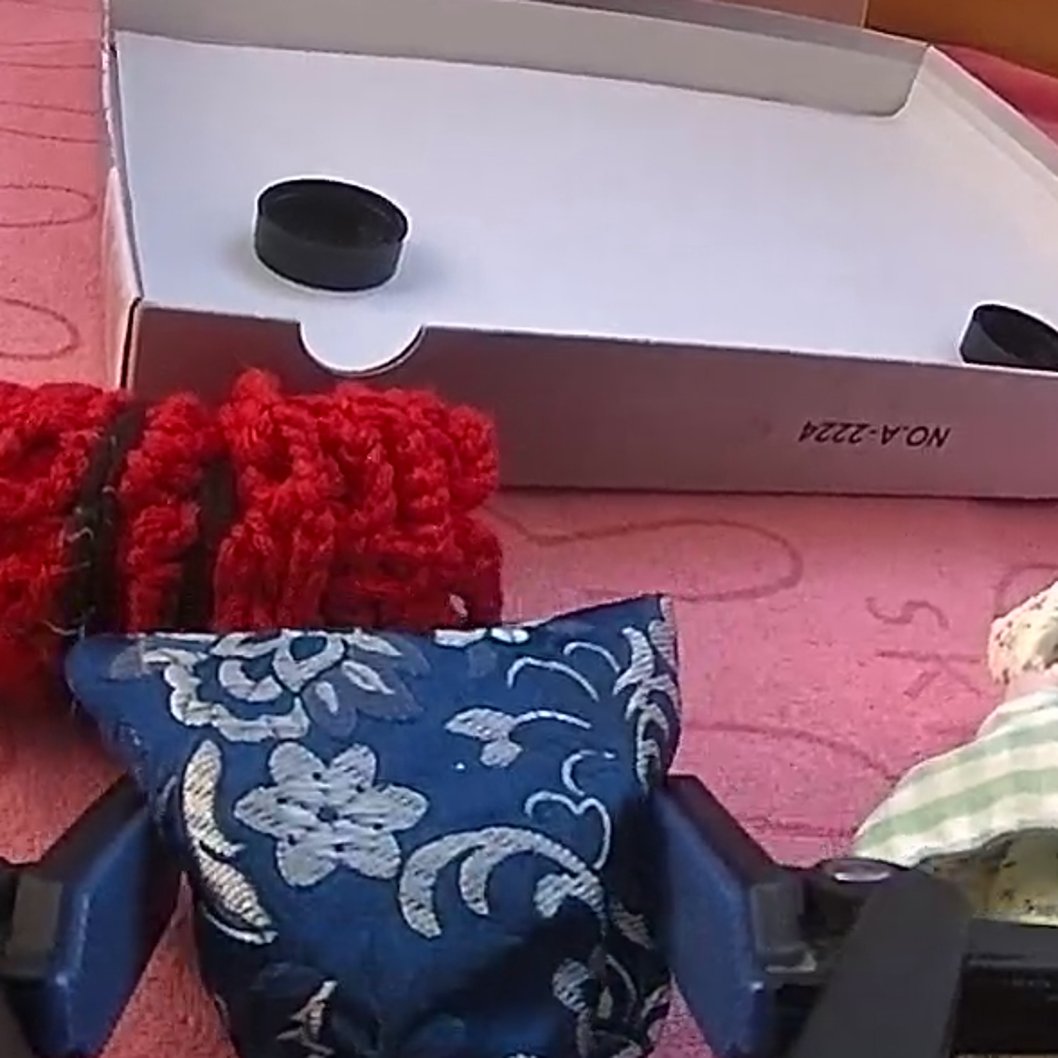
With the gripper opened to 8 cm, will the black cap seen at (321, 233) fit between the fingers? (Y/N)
Y
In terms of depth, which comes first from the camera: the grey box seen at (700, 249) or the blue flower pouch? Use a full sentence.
Of the grey box seen at (700, 249) and the blue flower pouch, the lower depth value goes to the blue flower pouch.
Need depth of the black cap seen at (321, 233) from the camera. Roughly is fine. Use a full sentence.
The black cap seen at (321, 233) lies at roughly 29 cm from the camera.
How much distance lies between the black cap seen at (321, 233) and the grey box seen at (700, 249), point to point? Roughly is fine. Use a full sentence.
The segment joining the black cap seen at (321, 233) and the grey box seen at (700, 249) has a length of 11 cm.
